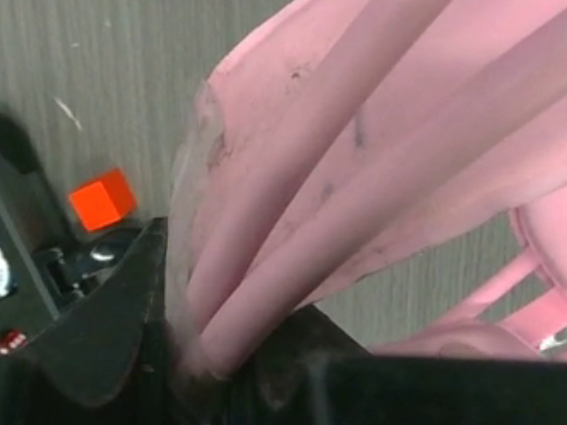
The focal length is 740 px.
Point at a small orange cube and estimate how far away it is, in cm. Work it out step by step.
Position in the image: (101, 201)
Opposite edges: (77, 215), (129, 189)
Size in the image = sqrt((129 - 77)**2 + (215 - 189)**2) = 58 px
Physical size ~ 3.3 cm
Distance = focal length * physical size / size in the image = 740 * 3.3 / 58 = 42.1 cm
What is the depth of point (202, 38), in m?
0.400
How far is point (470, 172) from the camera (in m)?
0.081
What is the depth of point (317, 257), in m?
0.083
